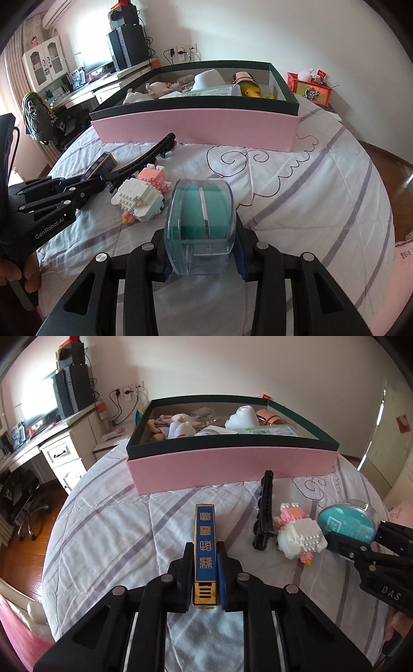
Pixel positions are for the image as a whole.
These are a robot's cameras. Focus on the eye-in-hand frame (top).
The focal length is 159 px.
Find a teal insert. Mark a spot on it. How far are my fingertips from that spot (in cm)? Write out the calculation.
Where the fingertips would meet: pixel (204, 220), depth ≈ 12.9 cm
Teal insert: pixel (201, 227), depth ≈ 8.1 cm
Forward = object depth - fingertip depth = 8.1 - 12.9 = -4.8 cm
Right of the fingertips ≈ -0.2 cm
Down from the fingertips ≈ -1.0 cm
Total distance = √(forward² + right² + down²) = √((-4.8)² + (-0.2)² + (-1.0)²) = 4.9 cm
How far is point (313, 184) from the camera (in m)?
0.126
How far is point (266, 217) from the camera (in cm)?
11.5
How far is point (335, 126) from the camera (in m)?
0.180
